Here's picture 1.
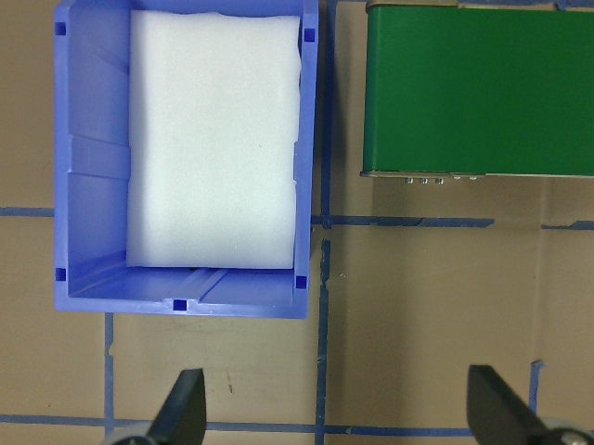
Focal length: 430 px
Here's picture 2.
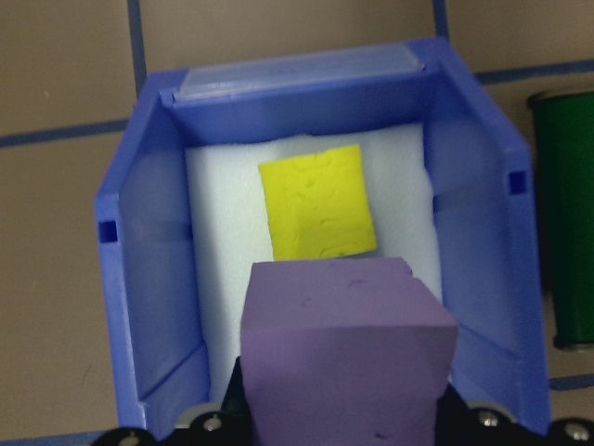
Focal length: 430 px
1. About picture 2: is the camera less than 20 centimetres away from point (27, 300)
No
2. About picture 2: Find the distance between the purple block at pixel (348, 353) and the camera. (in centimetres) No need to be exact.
~11 centimetres
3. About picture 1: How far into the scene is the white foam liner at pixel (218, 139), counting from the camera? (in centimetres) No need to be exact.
~43 centimetres
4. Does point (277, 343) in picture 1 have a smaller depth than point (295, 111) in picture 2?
No
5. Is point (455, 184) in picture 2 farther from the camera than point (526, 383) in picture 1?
No
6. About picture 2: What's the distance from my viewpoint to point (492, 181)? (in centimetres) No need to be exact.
~21 centimetres
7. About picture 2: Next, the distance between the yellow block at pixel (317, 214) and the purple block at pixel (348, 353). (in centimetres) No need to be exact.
~14 centimetres
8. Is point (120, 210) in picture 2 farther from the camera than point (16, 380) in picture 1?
No
